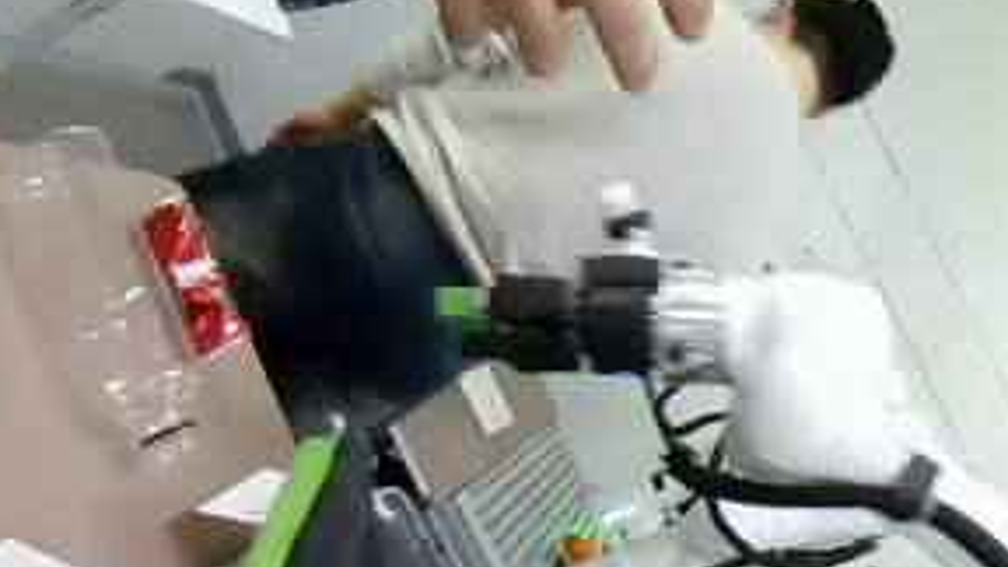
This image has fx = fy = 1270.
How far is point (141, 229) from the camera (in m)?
1.008
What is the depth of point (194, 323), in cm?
99.3
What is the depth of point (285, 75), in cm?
364.5
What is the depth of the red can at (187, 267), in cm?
105.7
